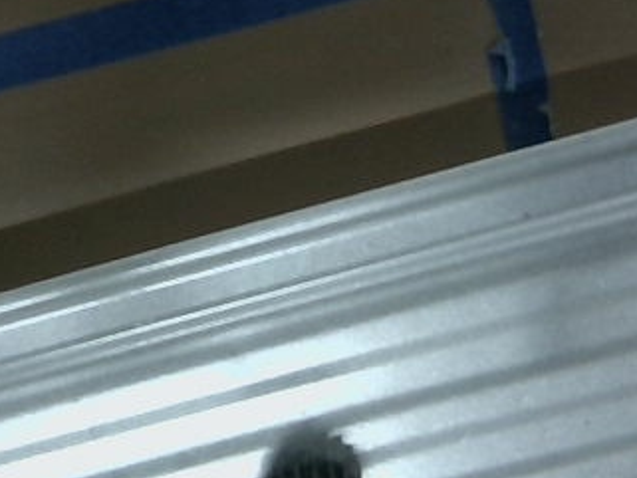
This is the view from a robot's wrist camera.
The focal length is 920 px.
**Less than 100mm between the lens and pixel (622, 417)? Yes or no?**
No

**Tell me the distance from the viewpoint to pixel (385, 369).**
About 180mm from the camera.

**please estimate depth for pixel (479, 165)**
Its depth is about 166mm.

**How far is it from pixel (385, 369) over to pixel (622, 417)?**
Close to 48mm.

